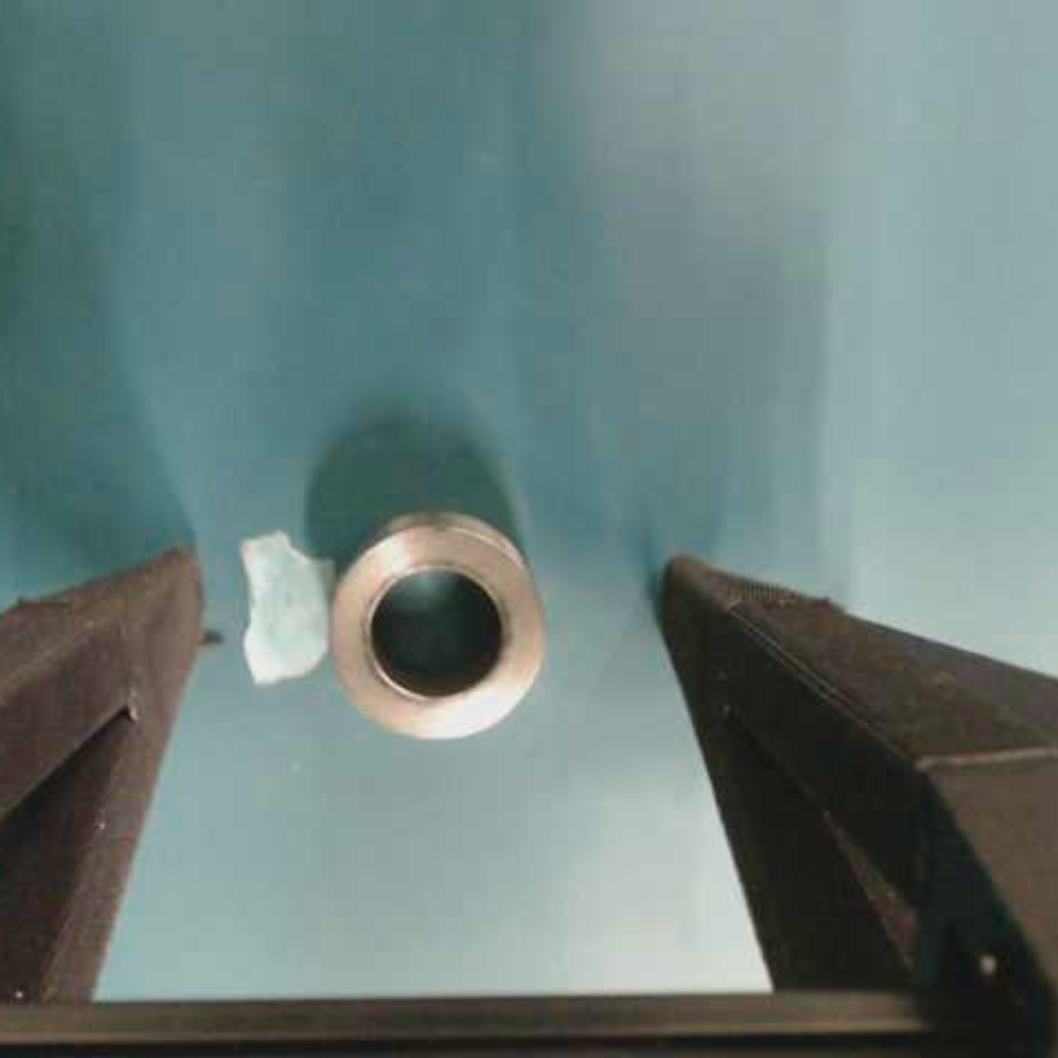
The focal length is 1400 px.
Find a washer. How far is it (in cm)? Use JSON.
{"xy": [437, 624], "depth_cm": 16.9}
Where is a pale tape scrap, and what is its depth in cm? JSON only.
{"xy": [283, 607], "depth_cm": 16.9}
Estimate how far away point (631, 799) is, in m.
0.176
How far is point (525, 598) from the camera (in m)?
0.157
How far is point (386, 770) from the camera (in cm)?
17.4
